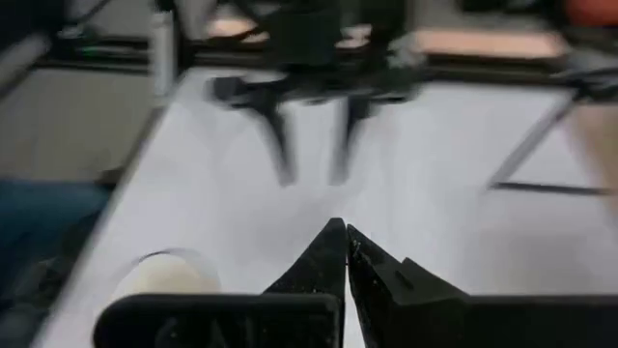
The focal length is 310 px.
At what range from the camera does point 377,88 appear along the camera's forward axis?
253 millimetres

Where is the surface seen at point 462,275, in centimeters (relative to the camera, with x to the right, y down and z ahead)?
(17.4, 11.4, 35.6)

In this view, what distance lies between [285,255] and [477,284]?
0.221 metres

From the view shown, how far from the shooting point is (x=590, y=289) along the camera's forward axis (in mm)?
347

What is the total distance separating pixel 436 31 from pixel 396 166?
378 millimetres

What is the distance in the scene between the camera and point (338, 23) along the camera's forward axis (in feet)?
0.675

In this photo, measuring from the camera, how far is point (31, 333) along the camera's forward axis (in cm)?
31.5

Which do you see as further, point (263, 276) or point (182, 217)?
point (182, 217)

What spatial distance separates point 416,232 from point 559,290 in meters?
0.163

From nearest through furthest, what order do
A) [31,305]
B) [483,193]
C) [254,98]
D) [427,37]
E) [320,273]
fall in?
[320,273], [254,98], [31,305], [483,193], [427,37]

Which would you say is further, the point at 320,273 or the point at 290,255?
the point at 290,255

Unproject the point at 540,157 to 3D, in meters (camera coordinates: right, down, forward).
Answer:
(0.340, -0.028, 0.459)

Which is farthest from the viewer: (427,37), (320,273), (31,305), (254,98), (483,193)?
(427,37)

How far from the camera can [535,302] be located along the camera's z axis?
0.115 ft

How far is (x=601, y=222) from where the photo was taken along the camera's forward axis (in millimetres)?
396

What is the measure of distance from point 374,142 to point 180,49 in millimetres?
380

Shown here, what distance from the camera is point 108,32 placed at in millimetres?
629

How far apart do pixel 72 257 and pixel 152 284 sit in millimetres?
195

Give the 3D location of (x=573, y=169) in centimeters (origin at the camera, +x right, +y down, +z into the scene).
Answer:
(37.8, -1.0, 44.5)

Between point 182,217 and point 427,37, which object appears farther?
point 427,37

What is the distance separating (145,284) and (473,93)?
0.558m

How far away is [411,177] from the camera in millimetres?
438

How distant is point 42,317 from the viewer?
32.4 cm
